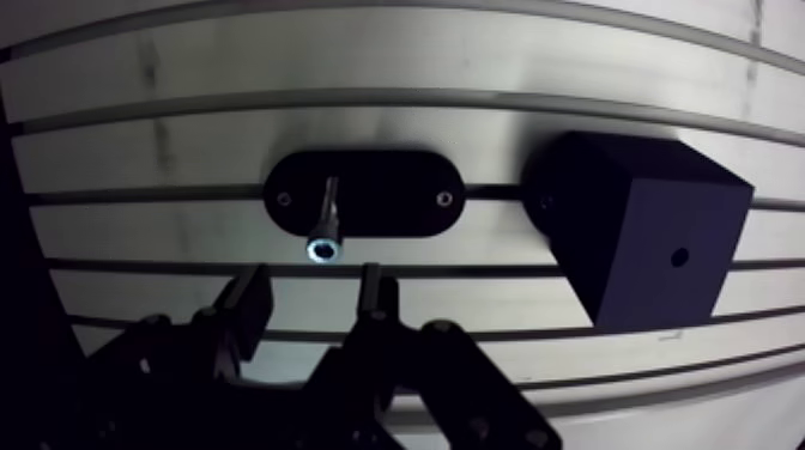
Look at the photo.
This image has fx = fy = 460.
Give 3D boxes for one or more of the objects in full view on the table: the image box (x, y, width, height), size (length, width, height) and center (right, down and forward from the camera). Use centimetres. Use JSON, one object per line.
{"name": "black box", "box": [522, 132, 231, 200], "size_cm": [9.5, 7.9, 7.1], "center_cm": [11.4, -0.2, 21.3]}

